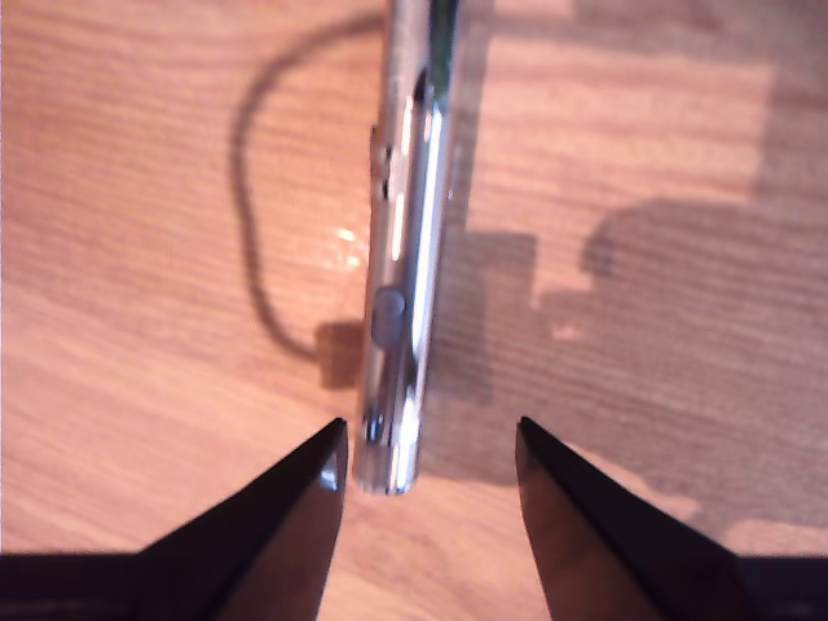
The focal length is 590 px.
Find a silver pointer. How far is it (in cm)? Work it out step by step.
Position in the image: (408, 259)
Opposite edges: (370, 243), (439, 248)
Span in the image = √((439 - 370)² + (248 - 243)²) = 69 px
Real span ≈ 1.5 cm
Depth = focal length × real span / span in the image = 590 × 1.5 / 69 = 12.8 cm
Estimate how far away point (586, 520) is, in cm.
9.0
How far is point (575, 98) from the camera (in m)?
0.12
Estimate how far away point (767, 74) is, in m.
0.12
